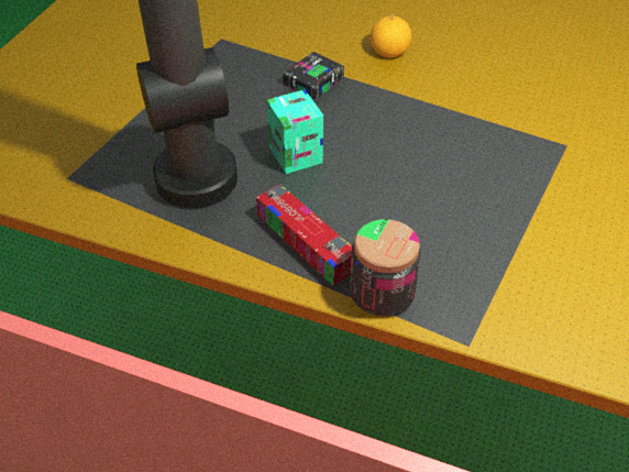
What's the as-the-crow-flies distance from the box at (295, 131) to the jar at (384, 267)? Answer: approx. 30.1 cm
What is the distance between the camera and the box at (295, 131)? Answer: approx. 112.0 cm
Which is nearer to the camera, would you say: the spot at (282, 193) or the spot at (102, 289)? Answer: the spot at (282, 193)
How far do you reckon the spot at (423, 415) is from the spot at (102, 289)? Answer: approx. 92.4 cm
